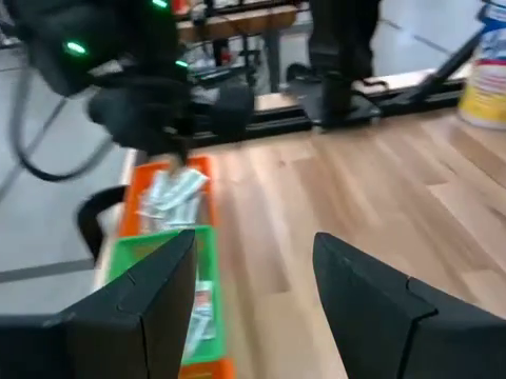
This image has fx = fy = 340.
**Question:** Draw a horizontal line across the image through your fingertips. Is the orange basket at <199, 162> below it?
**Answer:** No.

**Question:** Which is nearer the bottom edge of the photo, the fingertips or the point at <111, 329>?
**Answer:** The point at <111, 329> is closer to the bottom edge than the fingertips.

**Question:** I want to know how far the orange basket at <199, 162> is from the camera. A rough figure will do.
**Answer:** The distance from the camera to the orange basket at <199, 162> is 50 centimeters.

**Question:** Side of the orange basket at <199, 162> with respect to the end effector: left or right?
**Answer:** From the hand's current position, the orange basket at <199, 162> is to the left.

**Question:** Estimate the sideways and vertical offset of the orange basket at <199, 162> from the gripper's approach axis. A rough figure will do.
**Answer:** Aligning the claw with the orange basket at <199, 162> in the gripper's frame takes 6 centimeters to the left and 7 centimeters down.

